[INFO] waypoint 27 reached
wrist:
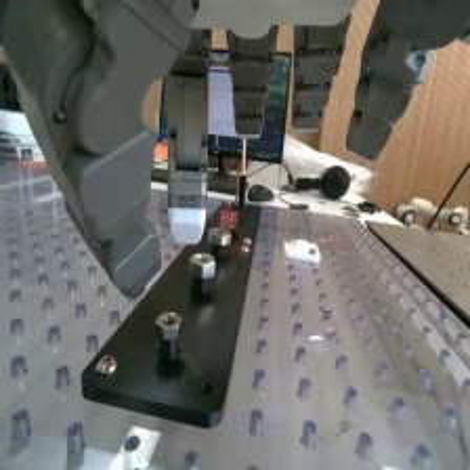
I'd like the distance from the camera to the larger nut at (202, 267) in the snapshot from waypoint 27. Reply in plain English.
The depth at the larger nut at (202, 267) in the snapshot from waypoint 27 is 20.9cm.

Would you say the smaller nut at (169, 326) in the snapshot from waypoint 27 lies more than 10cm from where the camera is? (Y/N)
Y

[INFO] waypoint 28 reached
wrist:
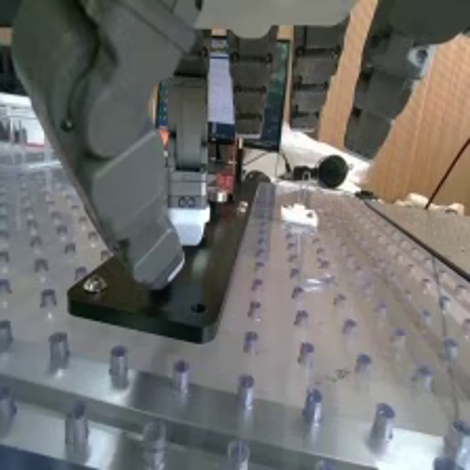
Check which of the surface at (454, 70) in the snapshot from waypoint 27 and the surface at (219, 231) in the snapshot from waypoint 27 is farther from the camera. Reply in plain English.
Out of the surface at (454, 70) in the snapshot from waypoint 27 and the surface at (219, 231) in the snapshot from waypoint 27, the one further from the camera is the surface at (454, 70) in the snapshot from waypoint 27.

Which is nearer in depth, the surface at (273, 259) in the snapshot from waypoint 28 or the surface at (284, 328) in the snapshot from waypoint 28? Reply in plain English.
From the camera's viewpoint, the closer of the surface at (273, 259) in the snapshot from waypoint 28 and the surface at (284, 328) in the snapshot from waypoint 28 is the surface at (284, 328) in the snapshot from waypoint 28.

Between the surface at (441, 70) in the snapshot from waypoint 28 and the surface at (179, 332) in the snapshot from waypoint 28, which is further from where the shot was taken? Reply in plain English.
Depth comparison of the surface at (179, 332) in the snapshot from waypoint 28 and the surface at (441, 70) in the snapshot from waypoint 28: the farther is the surface at (441, 70) in the snapshot from waypoint 28.

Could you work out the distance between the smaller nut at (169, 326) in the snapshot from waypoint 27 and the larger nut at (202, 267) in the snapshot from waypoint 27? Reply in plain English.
The vector from the smaller nut at (169, 326) in the snapshot from waypoint 27 to the larger nut at (202, 267) in the snapshot from waypoint 27 has a length of 6.5cm.

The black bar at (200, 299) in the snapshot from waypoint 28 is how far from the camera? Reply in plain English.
From the lens, the black bar at (200, 299) in the snapshot from waypoint 28 is about 13.8cm away.

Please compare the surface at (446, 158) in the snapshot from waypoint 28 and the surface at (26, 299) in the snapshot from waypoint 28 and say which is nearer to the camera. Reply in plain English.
Between the surface at (446, 158) in the snapshot from waypoint 28 and the surface at (26, 299) in the snapshot from waypoint 28, the one more in the foreground is the surface at (26, 299) in the snapshot from waypoint 28.

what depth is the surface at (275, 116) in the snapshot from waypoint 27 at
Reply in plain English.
Seen from the camera, the surface at (275, 116) in the snapshot from waypoint 27 lies at a depth of 113.3cm.

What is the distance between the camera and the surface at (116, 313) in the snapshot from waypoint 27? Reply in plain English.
The depth of the surface at (116, 313) in the snapshot from waypoint 27 is 19.5cm.

